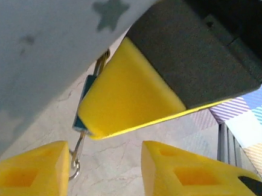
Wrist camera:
Straight-line range from the fingertips to the padlock at pixel x=88, y=84: 3.2 centimeters.
